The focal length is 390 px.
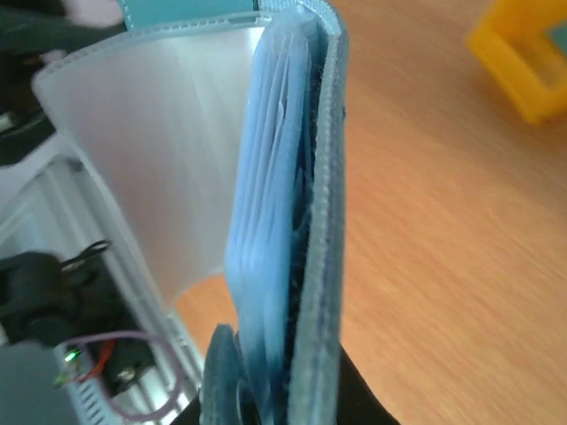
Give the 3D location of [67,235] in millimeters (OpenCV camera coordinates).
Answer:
(-328, 35, 582)

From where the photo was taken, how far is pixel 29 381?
20.24 inches

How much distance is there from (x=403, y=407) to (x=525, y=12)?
0.401 m

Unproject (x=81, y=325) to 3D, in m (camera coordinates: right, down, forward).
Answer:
(-0.230, 0.128, 0.436)

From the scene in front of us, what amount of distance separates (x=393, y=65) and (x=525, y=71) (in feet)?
0.497

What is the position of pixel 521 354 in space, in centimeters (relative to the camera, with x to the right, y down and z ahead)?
(20.1, 12.0, 32.6)

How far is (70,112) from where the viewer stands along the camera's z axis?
14.6cm

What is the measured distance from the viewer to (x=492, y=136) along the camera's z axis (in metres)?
0.396

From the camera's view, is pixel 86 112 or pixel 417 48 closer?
pixel 86 112

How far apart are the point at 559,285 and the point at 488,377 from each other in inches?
3.93

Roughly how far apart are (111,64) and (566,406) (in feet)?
1.281

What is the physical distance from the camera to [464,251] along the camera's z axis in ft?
1.215

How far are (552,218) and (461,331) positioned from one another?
0.132m

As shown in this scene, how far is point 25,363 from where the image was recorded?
0.528 m

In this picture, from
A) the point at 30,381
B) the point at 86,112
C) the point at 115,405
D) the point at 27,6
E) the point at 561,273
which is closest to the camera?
the point at 86,112

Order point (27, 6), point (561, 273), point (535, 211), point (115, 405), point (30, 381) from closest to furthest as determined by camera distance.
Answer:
point (27, 6), point (561, 273), point (535, 211), point (115, 405), point (30, 381)

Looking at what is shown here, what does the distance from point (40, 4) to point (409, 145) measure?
35.2 cm

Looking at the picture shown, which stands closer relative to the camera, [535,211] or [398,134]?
[535,211]

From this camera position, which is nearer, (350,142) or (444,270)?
(444,270)

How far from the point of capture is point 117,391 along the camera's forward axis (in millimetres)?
451

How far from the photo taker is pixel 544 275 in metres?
0.339

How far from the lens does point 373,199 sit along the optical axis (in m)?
0.422

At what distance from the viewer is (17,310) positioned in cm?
36.0
